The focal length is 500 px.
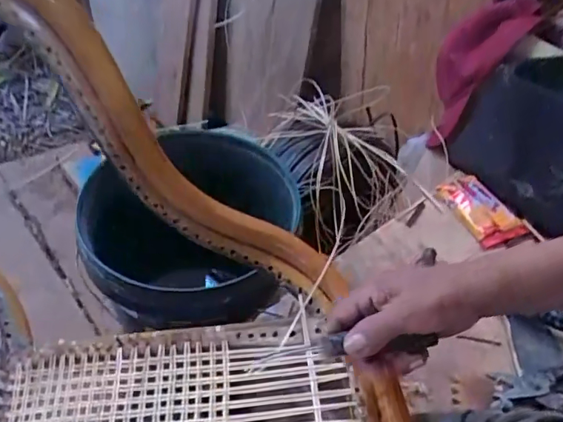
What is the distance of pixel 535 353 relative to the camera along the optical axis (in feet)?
1.838

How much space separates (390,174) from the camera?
92.9 centimetres

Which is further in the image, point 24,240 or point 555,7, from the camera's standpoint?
point 24,240

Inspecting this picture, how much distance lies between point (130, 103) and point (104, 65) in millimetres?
39

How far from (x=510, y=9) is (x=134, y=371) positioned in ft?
2.566

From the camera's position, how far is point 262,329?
49.2cm

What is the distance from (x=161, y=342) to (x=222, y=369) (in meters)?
0.071

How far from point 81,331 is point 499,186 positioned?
740 mm

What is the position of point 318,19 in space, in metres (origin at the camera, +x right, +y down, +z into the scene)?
(0.094, -0.492, 1.292)

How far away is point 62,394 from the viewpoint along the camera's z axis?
48.9cm

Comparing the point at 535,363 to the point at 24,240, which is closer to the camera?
the point at 535,363

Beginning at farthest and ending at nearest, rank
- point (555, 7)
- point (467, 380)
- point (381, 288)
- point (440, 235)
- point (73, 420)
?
point (555, 7), point (440, 235), point (467, 380), point (73, 420), point (381, 288)

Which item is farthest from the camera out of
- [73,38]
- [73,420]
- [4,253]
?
[4,253]

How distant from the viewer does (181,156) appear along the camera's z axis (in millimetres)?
760

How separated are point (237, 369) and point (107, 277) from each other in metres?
0.227

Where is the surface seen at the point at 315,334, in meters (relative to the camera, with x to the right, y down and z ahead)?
(0.033, 0.118, 0.483)

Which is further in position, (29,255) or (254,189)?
(29,255)

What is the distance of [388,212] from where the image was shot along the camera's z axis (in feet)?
3.007

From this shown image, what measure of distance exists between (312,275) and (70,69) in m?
0.287

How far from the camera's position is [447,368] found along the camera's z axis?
53.4 cm

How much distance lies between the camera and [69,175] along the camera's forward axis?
1116 mm

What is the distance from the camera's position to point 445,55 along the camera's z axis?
85.7cm

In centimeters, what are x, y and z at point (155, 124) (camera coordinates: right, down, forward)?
(-38.7, -26.7, 154.3)
